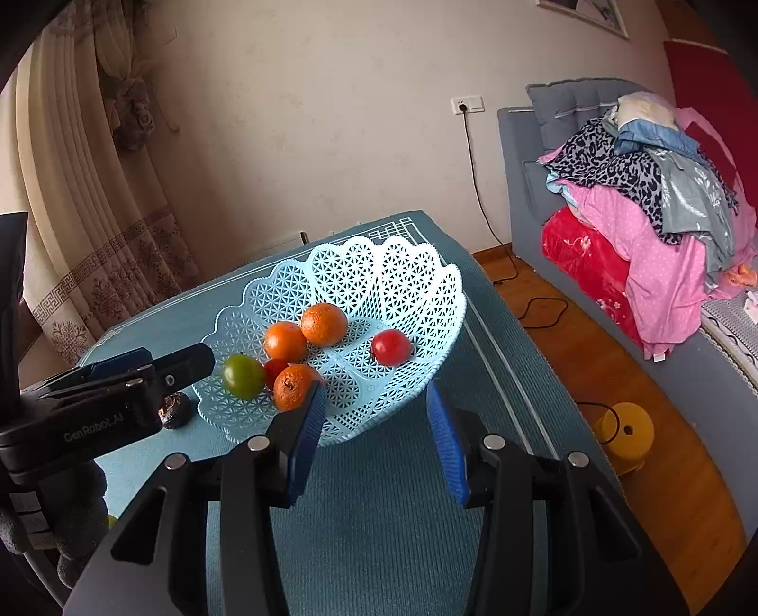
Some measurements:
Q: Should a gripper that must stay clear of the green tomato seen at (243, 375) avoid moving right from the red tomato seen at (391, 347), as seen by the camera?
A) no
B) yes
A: A)
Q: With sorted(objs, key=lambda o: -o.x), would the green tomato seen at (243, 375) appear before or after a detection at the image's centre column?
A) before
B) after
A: B)
